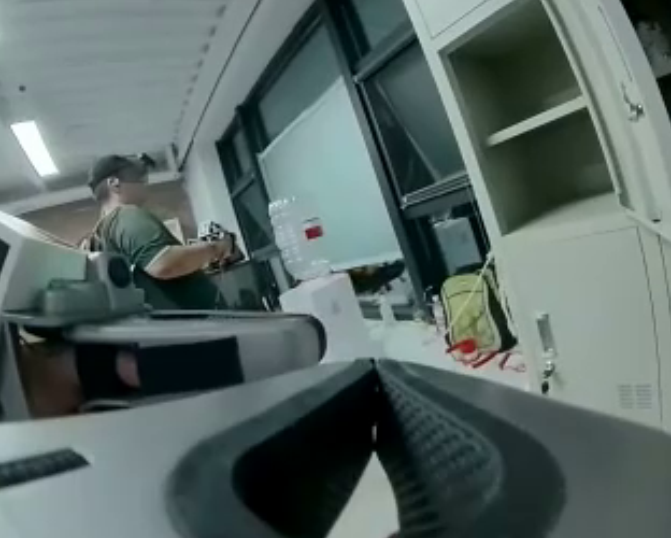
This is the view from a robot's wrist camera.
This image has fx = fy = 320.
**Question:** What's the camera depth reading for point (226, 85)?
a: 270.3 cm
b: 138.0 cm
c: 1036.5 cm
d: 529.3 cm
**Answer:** a: 270.3 cm

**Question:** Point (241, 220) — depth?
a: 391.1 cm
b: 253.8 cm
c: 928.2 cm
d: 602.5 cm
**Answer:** a: 391.1 cm

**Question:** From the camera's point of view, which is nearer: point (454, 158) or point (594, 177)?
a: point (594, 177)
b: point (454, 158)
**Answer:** a: point (594, 177)

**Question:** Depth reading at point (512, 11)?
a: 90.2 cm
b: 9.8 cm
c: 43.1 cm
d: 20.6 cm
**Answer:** c: 43.1 cm

